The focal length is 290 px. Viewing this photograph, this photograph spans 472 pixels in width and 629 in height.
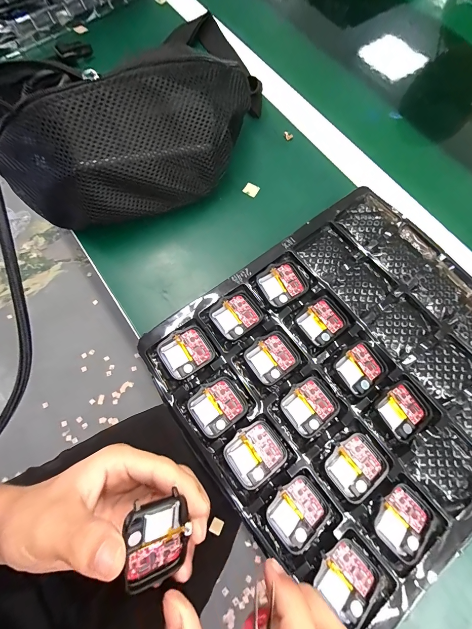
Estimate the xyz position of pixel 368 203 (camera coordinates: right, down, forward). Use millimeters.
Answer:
(141, -118, 302)

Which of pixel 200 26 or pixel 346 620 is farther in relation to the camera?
pixel 200 26

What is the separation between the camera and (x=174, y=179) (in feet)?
0.914

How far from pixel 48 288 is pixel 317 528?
1096mm

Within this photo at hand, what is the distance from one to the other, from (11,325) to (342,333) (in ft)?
3.678

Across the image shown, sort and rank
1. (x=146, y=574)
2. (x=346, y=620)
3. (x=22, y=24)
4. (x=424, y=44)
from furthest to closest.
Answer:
1. (x=424, y=44)
2. (x=22, y=24)
3. (x=346, y=620)
4. (x=146, y=574)

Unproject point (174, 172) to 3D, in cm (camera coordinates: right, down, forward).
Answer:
(-5.9, -13.7, 27.5)

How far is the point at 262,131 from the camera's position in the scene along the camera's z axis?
0.359 meters

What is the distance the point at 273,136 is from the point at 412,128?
77.6cm

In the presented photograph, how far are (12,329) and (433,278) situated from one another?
1.182m

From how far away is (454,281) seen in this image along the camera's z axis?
0.275 meters

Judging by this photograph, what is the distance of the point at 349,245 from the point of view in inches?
11.37

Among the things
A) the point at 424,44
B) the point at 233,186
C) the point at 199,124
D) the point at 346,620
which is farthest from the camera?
the point at 424,44

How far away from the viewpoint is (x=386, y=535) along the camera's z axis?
0.203m

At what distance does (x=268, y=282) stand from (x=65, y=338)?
0.926 metres

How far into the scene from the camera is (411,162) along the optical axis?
3.076ft

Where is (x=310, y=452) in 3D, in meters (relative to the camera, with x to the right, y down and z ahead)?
(0.057, 0.106, 0.218)

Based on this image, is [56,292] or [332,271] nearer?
[332,271]

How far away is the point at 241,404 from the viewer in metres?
0.238

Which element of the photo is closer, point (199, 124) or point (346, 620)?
point (346, 620)

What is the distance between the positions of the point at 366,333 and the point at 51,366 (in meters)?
0.988

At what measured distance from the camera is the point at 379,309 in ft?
0.868

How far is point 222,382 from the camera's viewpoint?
240 millimetres
